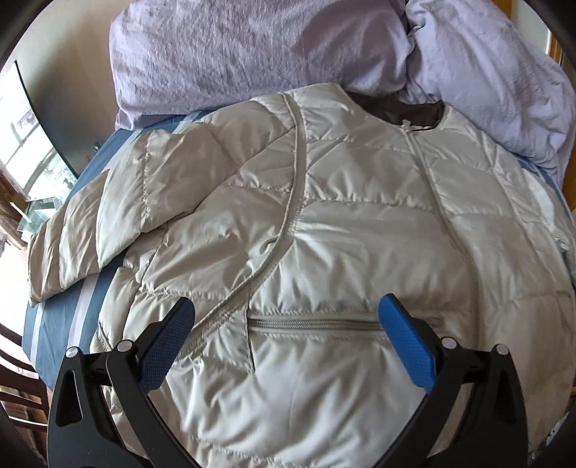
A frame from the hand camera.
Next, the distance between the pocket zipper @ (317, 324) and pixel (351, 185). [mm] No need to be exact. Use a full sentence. As the crow flies, the pocket zipper @ (317, 324) to pixel (351, 185) is 117 mm.
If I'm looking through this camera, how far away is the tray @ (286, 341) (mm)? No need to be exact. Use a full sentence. I can't see the tray here.
